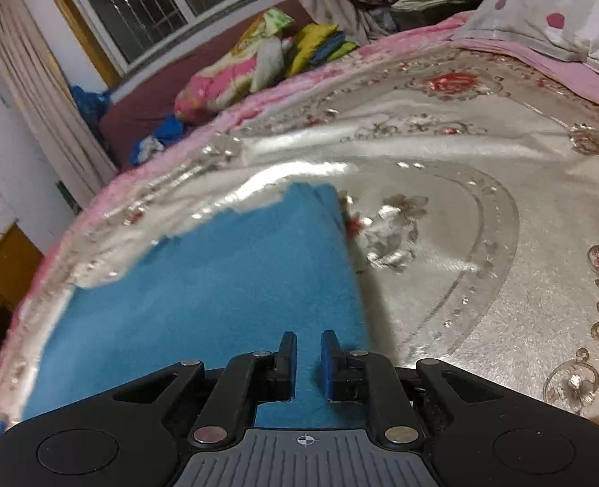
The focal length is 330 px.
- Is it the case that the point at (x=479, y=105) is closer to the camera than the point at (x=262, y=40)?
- Yes
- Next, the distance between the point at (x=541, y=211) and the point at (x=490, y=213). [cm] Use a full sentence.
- The distance of the point at (x=541, y=211) from the point at (x=490, y=213) is about 4.7 cm.
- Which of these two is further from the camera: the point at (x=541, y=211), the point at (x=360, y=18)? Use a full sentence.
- Between the point at (x=541, y=211) and the point at (x=360, y=18), the one lying at greater depth is the point at (x=360, y=18).
